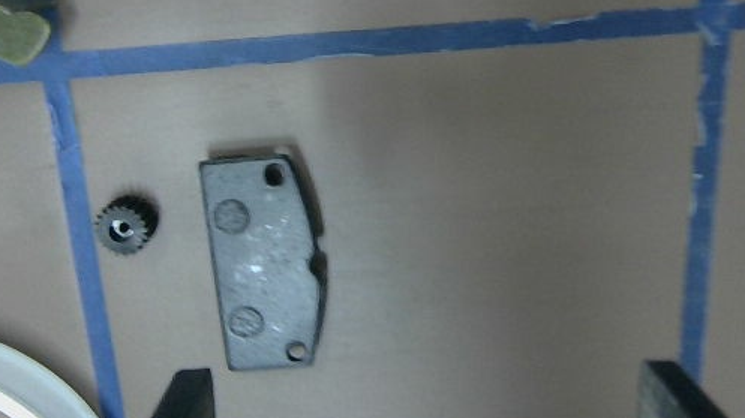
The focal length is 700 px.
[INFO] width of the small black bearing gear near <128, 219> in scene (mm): 23
